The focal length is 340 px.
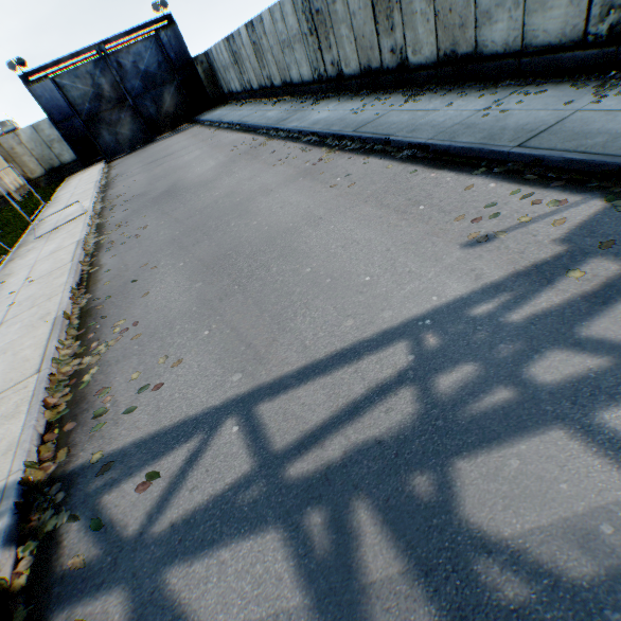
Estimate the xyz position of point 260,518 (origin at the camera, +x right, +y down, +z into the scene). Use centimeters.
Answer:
(-38, 160, 255)

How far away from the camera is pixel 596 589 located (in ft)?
5.64

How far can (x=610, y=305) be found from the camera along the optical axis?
9.64 ft

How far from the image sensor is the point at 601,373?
2534 mm

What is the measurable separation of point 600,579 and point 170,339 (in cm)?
481

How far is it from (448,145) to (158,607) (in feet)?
24.2

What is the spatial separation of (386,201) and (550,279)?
3098 millimetres

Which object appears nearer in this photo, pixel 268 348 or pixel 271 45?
pixel 268 348

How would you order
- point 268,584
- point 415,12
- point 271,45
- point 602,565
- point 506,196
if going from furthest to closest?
point 271,45
point 415,12
point 506,196
point 268,584
point 602,565

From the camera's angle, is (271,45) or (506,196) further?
(271,45)

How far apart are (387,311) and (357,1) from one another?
11.4m

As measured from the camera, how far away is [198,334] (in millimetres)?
4707

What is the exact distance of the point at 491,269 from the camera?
3762mm

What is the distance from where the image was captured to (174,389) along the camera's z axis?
13.1ft

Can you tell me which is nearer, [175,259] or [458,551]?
[458,551]

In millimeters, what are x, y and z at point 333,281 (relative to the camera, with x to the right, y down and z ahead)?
(309, -385, 4593)

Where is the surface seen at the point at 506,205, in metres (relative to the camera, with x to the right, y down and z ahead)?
(2.62, -1.41, 4.60)

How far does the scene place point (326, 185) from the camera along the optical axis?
7.32m

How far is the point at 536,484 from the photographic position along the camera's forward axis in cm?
214

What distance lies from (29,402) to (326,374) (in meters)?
4.08

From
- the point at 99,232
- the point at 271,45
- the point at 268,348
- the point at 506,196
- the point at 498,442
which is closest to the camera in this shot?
the point at 498,442

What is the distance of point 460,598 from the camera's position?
186cm

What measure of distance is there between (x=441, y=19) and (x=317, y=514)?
35.7ft
